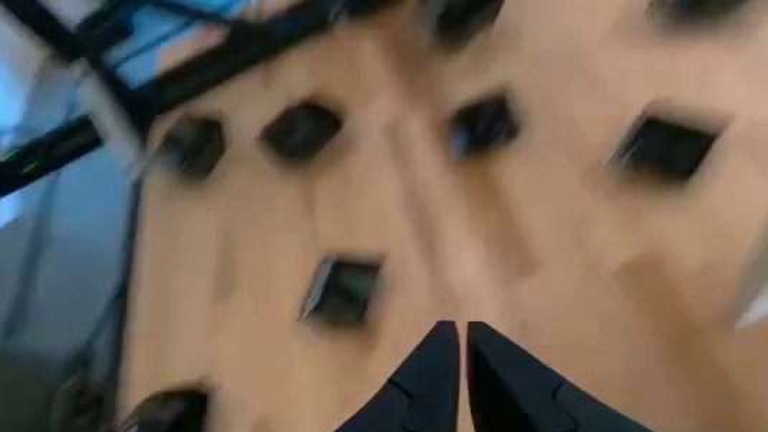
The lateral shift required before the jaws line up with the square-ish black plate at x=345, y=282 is 0.078 metres to the left.
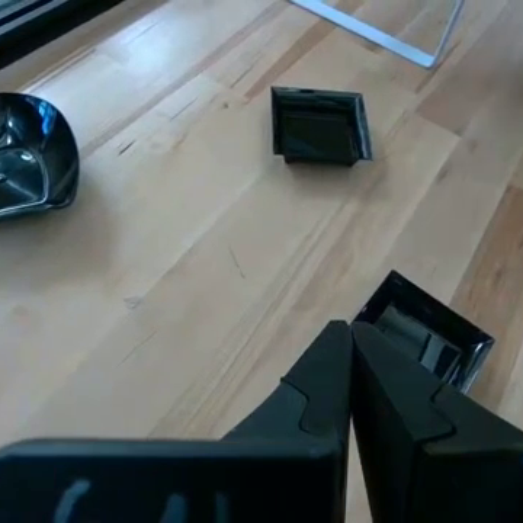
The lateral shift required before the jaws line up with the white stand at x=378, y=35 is 0.043 metres to the right.
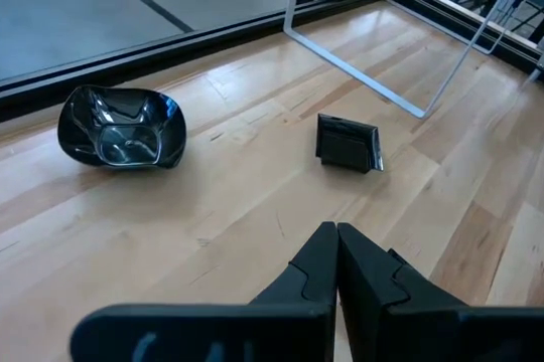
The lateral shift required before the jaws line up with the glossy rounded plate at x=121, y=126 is 0.157 metres to the left.
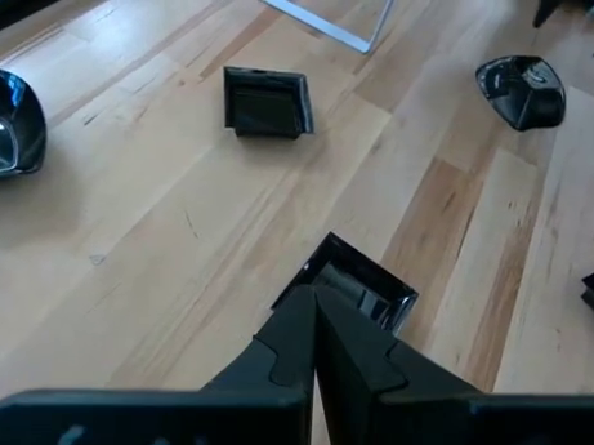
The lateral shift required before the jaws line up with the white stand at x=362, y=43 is 0.063 metres to the right.
